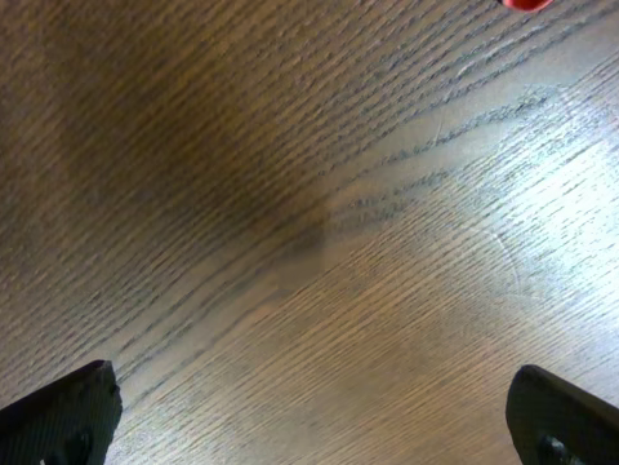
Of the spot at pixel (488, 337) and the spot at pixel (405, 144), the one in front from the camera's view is the spot at pixel (405, 144).
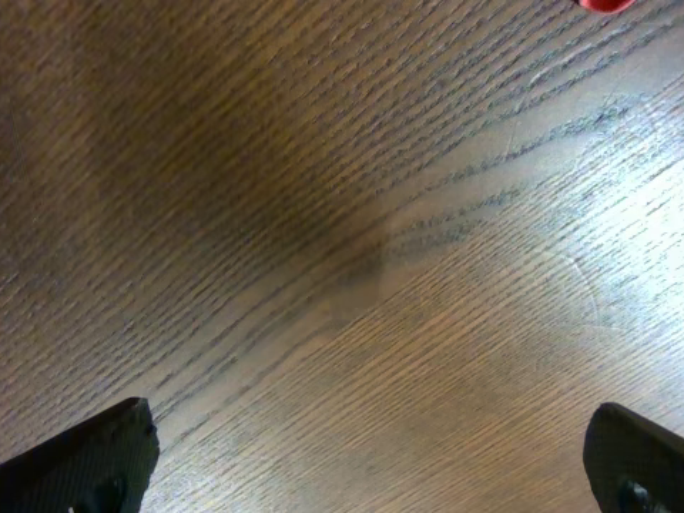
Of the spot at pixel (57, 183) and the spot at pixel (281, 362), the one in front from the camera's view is the spot at pixel (57, 183).
